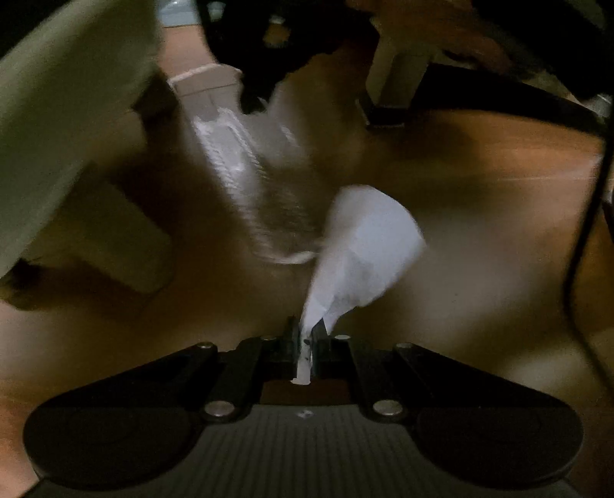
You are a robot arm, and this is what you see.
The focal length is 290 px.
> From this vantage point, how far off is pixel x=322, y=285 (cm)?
about 13.7 cm
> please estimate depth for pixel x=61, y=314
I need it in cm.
about 18.2 cm
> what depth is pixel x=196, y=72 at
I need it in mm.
about 253 mm
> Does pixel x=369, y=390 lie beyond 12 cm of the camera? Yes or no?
no
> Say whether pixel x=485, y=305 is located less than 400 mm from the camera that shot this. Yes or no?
yes
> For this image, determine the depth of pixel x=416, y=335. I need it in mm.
about 187 mm
